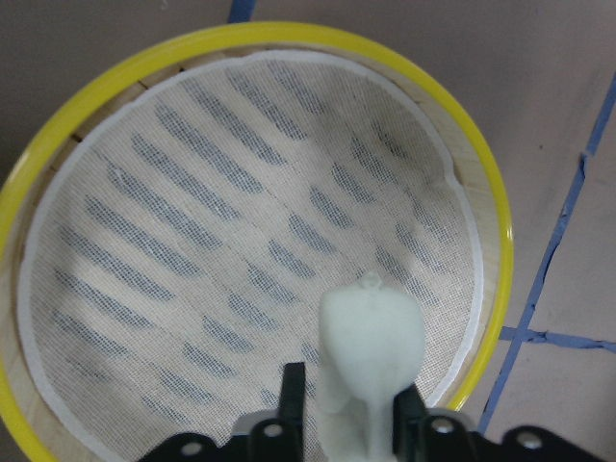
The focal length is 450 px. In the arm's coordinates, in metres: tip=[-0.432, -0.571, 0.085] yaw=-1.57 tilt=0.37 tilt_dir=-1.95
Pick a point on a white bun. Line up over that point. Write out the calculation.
White bun: pixel (371, 355)
Where the gripper would land: (345, 392)
Offset right in the image ≈ 0.007 m
Offset up in the image ≈ 0.017 m
Image right, in the arm's axes = (cos(yaw), sin(yaw)) = (cos(-1.57), sin(-1.57)) = (0.001, -1.000)
Image up, in the arm's axes = (-sin(yaw), cos(yaw)) = (1.000, 0.001)
Move = offset right × image right + offset up × image up = 0.007 × (0.001, -1.000) + 0.017 × (1.000, 0.001) = (0.017, -0.007) m
Goal = tip + move = (-0.432, -0.571) + (0.017, -0.007) = (-0.415, -0.578) m
Distance to move = √(0.017² + (-0.007)²) = 0.018 m
Lined up already (within 0.02 m)? 0.018 < 0.02, so yes
